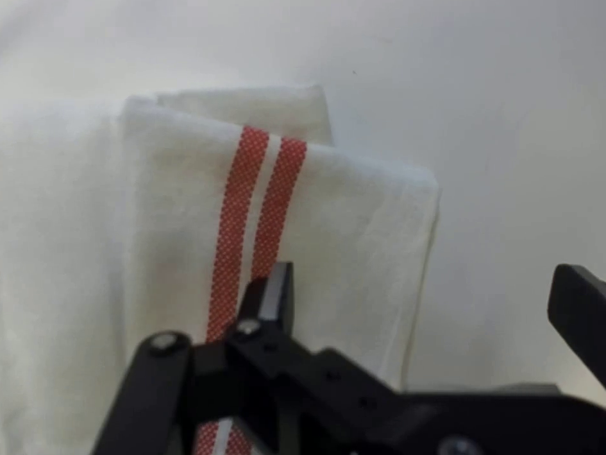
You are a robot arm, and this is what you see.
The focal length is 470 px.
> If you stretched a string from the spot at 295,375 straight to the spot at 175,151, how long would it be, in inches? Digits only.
4.4
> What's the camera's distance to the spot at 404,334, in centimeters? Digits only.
21.2
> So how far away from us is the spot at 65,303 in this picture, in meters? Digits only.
0.172
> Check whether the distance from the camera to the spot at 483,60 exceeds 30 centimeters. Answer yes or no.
No.
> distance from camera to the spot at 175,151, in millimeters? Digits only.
177
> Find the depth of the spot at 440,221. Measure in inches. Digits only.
8.5
